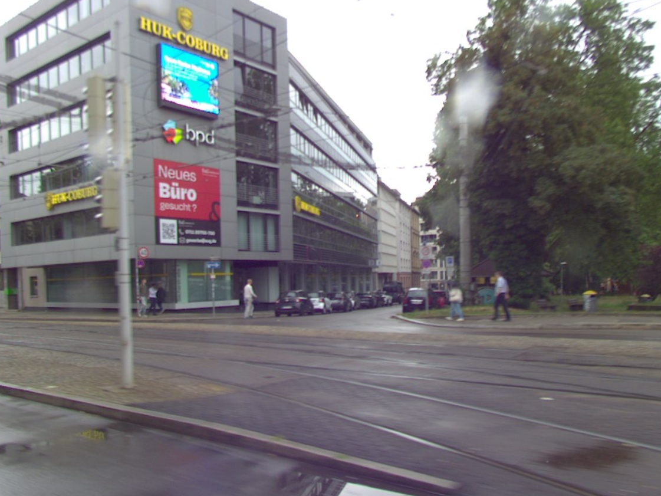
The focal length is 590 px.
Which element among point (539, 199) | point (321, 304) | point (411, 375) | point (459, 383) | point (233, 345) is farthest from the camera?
point (321, 304)

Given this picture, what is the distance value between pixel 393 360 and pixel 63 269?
27928mm

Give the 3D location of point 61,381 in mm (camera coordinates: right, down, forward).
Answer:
(-4668, 2257, 10038)

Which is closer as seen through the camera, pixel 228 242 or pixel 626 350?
pixel 626 350

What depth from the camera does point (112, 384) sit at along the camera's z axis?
379 inches

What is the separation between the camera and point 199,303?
3416cm

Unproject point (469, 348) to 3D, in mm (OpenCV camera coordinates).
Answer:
(3617, 2550, 15271)

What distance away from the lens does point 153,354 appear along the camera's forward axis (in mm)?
14768

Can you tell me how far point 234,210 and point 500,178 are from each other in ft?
53.9

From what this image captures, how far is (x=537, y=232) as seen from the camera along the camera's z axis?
88.2ft

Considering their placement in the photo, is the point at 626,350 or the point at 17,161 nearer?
the point at 626,350

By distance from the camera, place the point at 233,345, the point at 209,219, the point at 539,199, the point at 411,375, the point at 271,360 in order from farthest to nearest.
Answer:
the point at 209,219
the point at 539,199
the point at 233,345
the point at 271,360
the point at 411,375

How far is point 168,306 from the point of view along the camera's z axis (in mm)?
32834

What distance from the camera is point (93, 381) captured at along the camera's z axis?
10091mm

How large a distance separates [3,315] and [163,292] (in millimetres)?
23666

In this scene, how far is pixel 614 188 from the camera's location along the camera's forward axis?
2621cm

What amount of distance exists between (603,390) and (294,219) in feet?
108

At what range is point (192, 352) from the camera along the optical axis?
15039mm

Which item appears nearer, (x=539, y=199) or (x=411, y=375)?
(x=411, y=375)

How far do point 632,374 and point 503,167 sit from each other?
54.8 ft

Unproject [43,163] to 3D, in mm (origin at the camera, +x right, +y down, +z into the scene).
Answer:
(-17798, -5048, 36675)

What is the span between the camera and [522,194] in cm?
2779

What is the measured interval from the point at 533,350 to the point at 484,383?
582 centimetres
